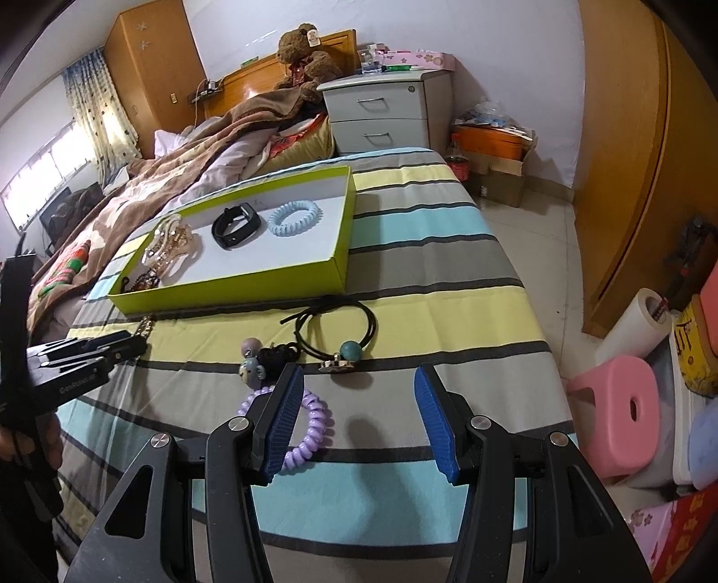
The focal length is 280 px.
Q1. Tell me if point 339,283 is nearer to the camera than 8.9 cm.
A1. No

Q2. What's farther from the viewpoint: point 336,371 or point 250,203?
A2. Point 250,203, I'd say.

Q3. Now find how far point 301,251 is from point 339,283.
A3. 7 cm

